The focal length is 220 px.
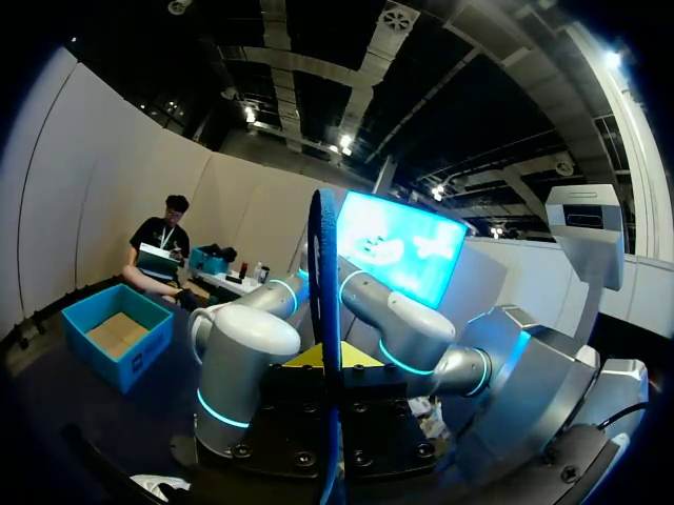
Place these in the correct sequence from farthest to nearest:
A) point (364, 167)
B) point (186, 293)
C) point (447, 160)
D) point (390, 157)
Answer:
point (364, 167), point (390, 157), point (447, 160), point (186, 293)

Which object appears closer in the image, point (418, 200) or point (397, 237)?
point (397, 237)

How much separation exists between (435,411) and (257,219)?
2.75 meters

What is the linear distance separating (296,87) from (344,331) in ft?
15.64

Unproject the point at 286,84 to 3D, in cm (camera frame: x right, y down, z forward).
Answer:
(-102.6, -369.6, 361.4)

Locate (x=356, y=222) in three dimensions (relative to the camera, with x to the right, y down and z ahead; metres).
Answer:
(0.179, -0.294, 1.843)

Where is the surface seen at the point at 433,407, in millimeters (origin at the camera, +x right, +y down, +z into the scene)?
(1037, 1584, 1789)

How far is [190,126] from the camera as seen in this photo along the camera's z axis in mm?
4418

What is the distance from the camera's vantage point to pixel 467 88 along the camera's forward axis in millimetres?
2275

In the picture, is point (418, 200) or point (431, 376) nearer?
point (431, 376)

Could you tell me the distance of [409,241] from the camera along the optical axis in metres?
1.59

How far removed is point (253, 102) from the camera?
463.6cm

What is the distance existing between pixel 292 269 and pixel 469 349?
2.02 meters

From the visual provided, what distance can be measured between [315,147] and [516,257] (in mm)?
5828

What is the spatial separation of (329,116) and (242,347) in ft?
18.24

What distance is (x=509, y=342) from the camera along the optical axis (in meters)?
0.36

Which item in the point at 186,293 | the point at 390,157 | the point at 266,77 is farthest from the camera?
the point at 390,157

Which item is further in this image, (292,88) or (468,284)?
(292,88)

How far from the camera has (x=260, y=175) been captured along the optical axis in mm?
2306

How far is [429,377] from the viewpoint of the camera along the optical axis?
0.34 metres

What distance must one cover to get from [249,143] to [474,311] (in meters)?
7.47

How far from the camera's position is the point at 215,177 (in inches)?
91.64

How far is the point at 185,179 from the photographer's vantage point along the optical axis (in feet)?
7.08
